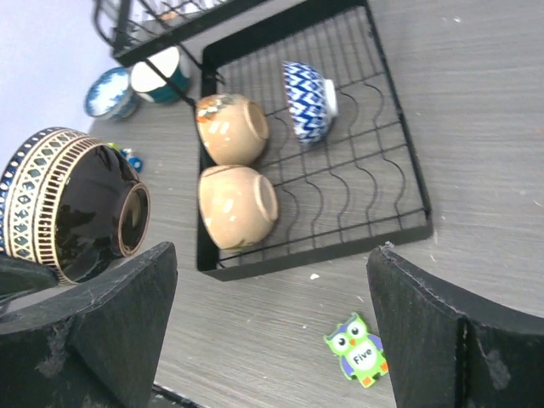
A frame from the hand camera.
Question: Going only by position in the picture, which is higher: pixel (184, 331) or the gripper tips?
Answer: The gripper tips.

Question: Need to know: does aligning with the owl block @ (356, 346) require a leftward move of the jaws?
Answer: No.

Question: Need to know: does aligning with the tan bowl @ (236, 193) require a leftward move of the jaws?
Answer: Yes.

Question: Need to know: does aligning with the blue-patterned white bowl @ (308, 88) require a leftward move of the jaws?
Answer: No.

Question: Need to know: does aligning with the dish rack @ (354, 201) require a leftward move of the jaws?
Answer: No.

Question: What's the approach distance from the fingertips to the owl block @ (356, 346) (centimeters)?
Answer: 6.0 cm.

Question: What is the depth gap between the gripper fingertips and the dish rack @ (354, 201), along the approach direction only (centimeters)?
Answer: 22.9 cm.

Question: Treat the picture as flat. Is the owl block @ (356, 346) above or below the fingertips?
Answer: Below.

